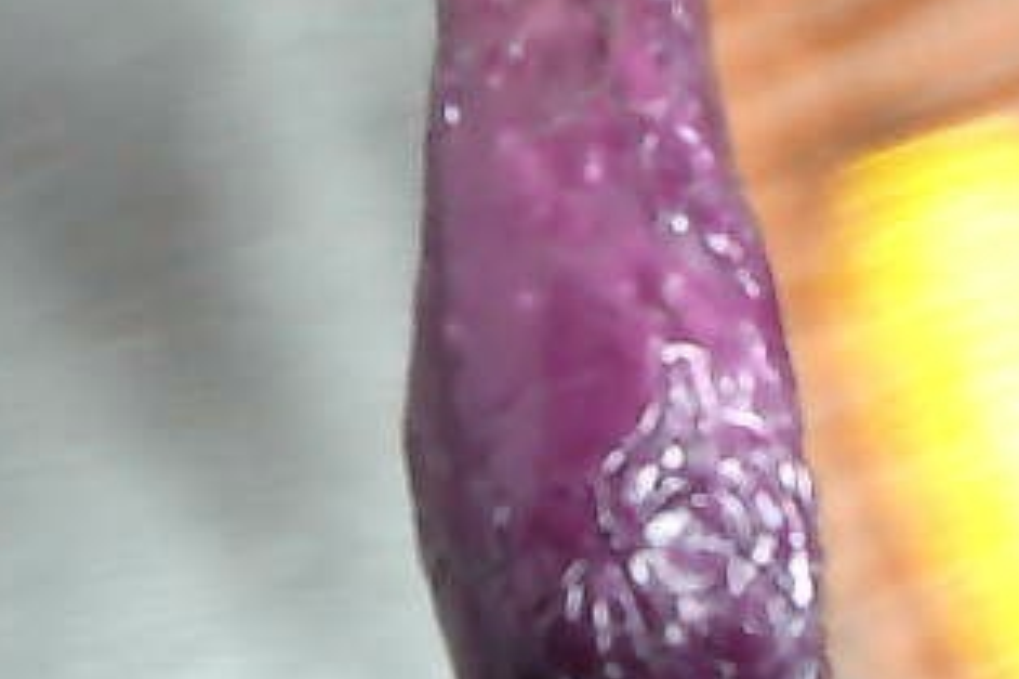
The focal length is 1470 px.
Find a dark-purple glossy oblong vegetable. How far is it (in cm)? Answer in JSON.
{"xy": [621, 394], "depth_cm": 10.4}
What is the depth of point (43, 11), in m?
0.37
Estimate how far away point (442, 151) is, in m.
0.11
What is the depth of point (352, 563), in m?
0.36
